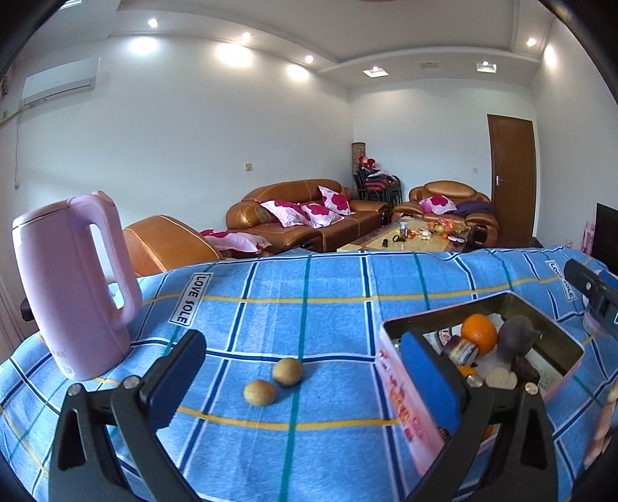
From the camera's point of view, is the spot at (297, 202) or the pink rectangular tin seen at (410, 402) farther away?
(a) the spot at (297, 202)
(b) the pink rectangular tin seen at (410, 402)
(a) the spot at (297, 202)
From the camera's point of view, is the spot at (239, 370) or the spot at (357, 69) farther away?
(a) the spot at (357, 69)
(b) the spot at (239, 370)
(a) the spot at (357, 69)
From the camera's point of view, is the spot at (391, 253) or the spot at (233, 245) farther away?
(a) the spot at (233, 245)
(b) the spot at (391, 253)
(a) the spot at (233, 245)
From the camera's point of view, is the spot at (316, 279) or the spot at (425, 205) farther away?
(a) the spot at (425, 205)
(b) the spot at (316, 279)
(a) the spot at (425, 205)
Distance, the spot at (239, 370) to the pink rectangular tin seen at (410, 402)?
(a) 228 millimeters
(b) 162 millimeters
(b) 162 millimeters
